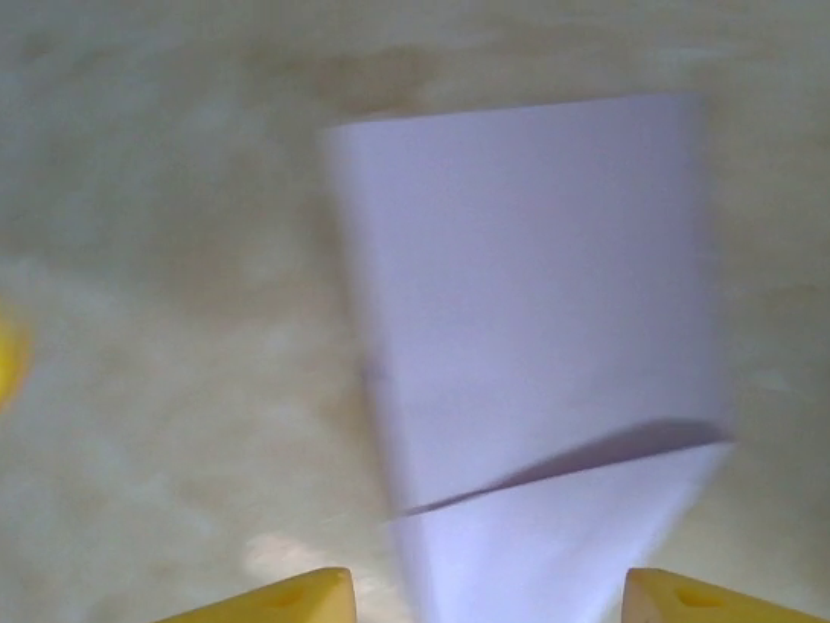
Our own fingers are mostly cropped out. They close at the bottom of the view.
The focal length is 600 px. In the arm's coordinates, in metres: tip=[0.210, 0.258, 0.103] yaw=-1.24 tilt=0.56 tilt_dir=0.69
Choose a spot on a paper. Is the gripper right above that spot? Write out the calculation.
Paper: pixel (582, 407)
Going straight down, the gripper lands at: (549, 512)
Offset right in the picture ~ 0.009 m
Offset up in the picture ~ 0.031 m
Picture right, in the arm's axes = (cos(yaw), sin(yaw)) = (cos(-1.24), sin(-1.24)) = (0.325, -0.946)
Picture up, in the arm's axes = (-sin(yaw), cos(yaw)) = (0.946, 0.325)
Move = offset right * picture right + offset up * picture up = 0.009 * (0.325, -0.946) + 0.031 * (0.946, 0.325) = (0.032, 0.002) m
Goal = tip + move = (0.210, 0.258) + (0.032, 0.002) = (0.242, 0.260) m
Length of the move = sqrt(0.032**2 + 0.002**2) = 0.032 m
Lined up (within 0.02 m)? 0.032 >= 0.02, so no
